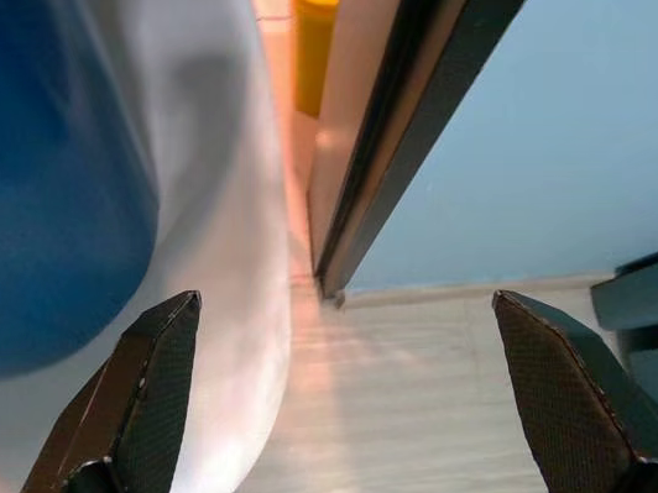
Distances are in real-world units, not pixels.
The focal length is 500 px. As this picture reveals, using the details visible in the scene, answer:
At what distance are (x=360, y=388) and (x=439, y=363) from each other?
11.8cm

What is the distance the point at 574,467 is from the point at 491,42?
0.532ft

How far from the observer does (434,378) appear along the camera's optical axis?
701mm

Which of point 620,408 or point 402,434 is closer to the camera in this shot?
point 620,408

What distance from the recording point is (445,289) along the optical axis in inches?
28.50

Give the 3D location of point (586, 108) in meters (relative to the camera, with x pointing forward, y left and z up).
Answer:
(0.256, -0.129, 0.069)

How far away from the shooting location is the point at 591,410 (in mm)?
77

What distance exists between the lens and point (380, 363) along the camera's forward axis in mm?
700

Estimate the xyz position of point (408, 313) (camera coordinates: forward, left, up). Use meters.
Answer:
(0.731, -0.114, -0.096)

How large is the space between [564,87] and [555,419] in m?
0.189

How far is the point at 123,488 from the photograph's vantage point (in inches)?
2.70

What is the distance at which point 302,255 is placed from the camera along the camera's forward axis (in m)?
0.743

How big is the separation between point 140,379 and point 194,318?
31 mm

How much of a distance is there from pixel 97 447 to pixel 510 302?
8.2 centimetres

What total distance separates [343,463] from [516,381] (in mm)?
596

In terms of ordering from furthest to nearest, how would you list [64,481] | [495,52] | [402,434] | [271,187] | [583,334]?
[402,434] > [271,187] > [495,52] > [583,334] > [64,481]

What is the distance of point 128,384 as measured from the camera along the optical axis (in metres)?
0.075

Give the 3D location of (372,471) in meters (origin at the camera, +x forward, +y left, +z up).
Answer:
(0.649, -0.056, -0.289)

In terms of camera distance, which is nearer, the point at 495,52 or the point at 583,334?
the point at 583,334

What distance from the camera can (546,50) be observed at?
0.666 ft

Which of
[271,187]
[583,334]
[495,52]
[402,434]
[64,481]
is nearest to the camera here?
[64,481]

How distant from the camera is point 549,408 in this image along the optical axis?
91 mm

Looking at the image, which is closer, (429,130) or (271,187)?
(429,130)
